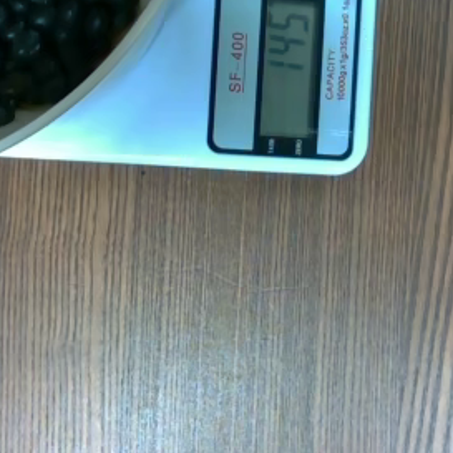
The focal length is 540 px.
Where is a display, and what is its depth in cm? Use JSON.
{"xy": [286, 121], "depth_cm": 20.2}
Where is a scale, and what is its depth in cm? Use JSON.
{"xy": [241, 97], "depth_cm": 19.9}
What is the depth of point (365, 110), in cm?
20.6
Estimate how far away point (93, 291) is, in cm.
21.9
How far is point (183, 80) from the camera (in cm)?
19.7
